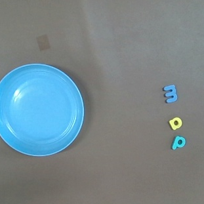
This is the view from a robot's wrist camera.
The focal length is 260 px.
**will need to grip the blue plate near column 38, row 109, how wide is it
A: 14.0 in
B: 7.9 in
C: 24.8 in**
B

